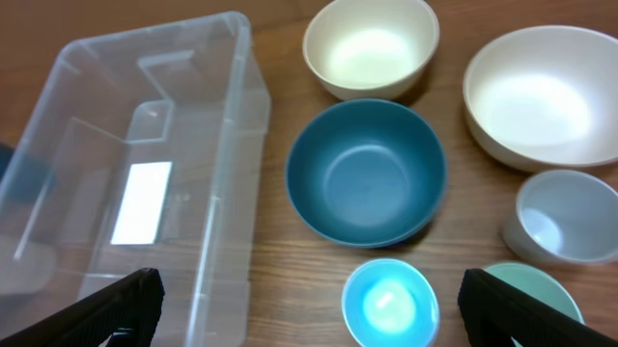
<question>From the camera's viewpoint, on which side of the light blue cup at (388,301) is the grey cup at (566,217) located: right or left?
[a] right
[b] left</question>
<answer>[a] right</answer>
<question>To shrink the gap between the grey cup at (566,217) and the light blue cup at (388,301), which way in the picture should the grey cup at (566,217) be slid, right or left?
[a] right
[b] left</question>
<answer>[b] left</answer>
